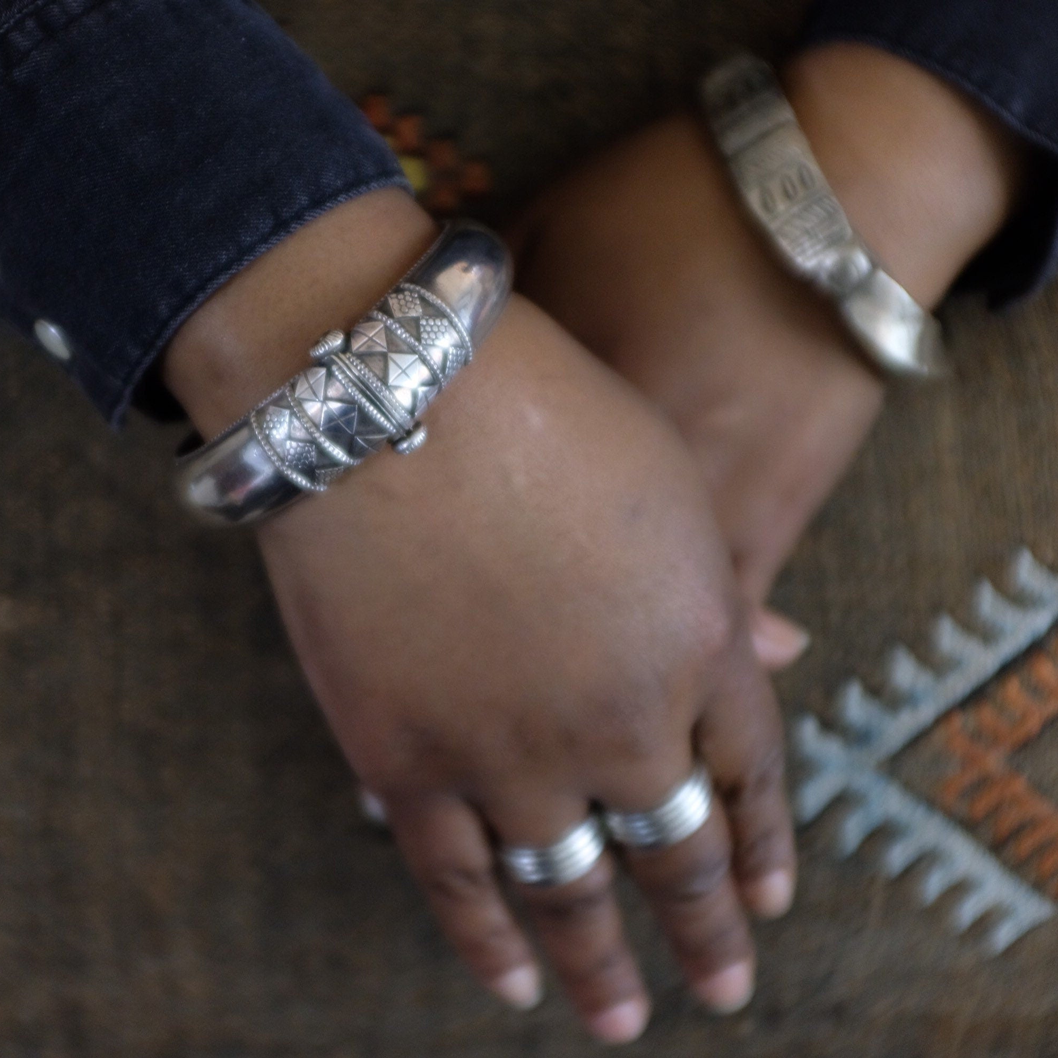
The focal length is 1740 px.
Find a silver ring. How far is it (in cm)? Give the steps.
Position in the image: (666, 815)
Opposite edges: (617, 840), (711, 792)
Span in pixels = √((711 - 617)² + (840 - 792)²) = 106 px
Real span ≈ 2.1 cm
Distance from the camera = focal length × real span / span in pixels = 1740 × 2.1 / 106 = 34.5 cm
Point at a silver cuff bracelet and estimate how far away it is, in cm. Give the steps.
Position in the image: (357, 387)
Opposite edges: (205, 518), (507, 257)
Span in pixels = √((507 - 205)² + (518 - 257)²) = 399 px
Real span ≈ 7.1 cm
Distance from the camera = focal length × real span / span in pixels = 1740 × 7.1 / 399 = 31.0 cm
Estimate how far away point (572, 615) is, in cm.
32.7
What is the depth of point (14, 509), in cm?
39.3
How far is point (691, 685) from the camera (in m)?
0.338
